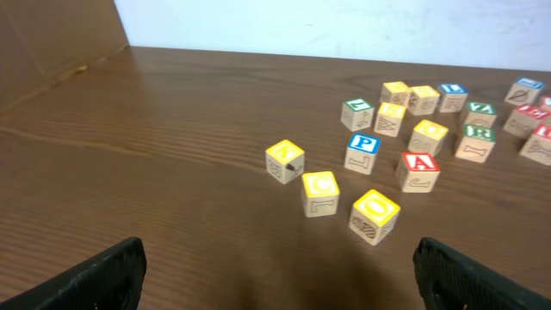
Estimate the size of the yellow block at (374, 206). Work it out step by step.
Actual size ~ 2.9 cm
Edges: (361, 197), (391, 217)
Size in pixels = sqrt((391 - 361)**2 + (217 - 197)**2) = 36 px
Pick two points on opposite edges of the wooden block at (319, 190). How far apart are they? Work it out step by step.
Actual size ~ 4.1 cm
Edges: (318, 173), (322, 215)
Size in pixels = sqrt((322 - 318)**2 + (215 - 173)**2) = 42 px
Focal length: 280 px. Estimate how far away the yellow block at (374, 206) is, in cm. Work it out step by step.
Distance = focal length * actual size / size in pixels = 280 * 2.9 / 36 = 22.6 cm
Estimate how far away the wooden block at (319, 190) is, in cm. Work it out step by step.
Distance = focal length * actual size / size in pixels = 280 * 4.1 / 42 = 27.3 cm
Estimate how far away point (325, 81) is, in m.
0.485
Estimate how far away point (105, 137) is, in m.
0.378
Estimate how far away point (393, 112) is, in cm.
34.7
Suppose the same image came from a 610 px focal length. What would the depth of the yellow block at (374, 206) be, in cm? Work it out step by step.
Distance = focal length * actual size / size in pixels = 610 * 2.9 / 36 = 49.1 cm
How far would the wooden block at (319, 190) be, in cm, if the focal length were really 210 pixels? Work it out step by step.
Distance = focal length * actual size / size in pixels = 210 * 4.1 / 42 = 20.5 cm
